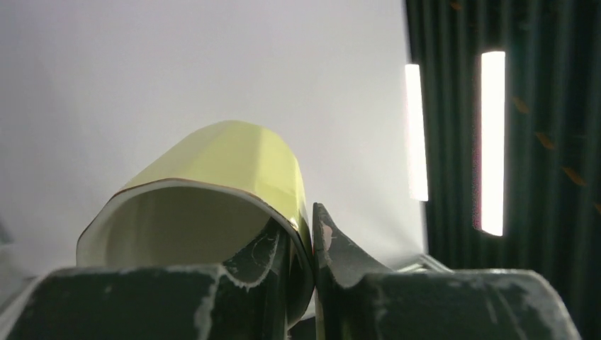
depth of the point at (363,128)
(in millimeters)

782 millimeters

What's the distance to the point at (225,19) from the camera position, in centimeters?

62.3 centimeters

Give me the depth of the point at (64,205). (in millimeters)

610 millimeters

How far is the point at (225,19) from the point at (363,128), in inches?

15.9 inches

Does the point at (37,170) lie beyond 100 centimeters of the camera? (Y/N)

N

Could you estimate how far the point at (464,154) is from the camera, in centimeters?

229.2 centimeters

